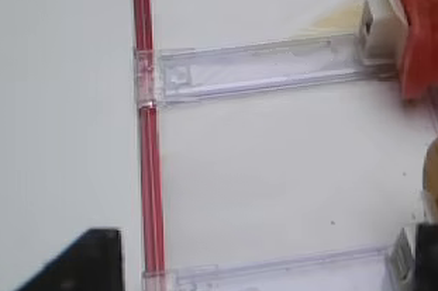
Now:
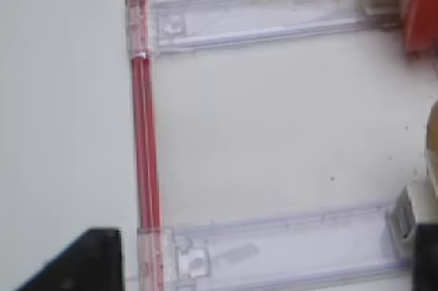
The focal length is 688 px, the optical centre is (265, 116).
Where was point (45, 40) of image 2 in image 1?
[56, 92]
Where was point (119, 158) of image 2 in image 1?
[125, 204]
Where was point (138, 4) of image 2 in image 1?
[146, 57]
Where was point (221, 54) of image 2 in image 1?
[225, 103]
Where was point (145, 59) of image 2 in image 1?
[152, 109]
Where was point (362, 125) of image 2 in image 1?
[361, 171]
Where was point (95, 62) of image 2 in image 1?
[103, 112]
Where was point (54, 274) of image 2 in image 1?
on the gripper
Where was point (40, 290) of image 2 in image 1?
on the gripper
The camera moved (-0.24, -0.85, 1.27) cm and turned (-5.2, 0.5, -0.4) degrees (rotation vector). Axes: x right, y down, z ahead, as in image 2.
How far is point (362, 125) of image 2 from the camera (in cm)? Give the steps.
In image 1: (361, 171)
Lens distortion: small
Corrected for the turn = (361, 171) rotated by (5.2, -0.5, 0.4) degrees = (354, 109)
Shift in y = 109 − 125 = -16 px
Pixels from centre = 109 − 116 = -7 px
Depth = (focal length × move down − pixels from centre × move ahead) / shift = (688 × (-0.85) − (-7) × 1.27) / (-16) = (-584.8 − (-8.89)) / (-16) = -575.91 / (-16) = 36.0 cm
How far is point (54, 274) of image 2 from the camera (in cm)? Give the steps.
In image 1: it moves with the camera, so can't triangulate
Depth ≈ 9.7 cm
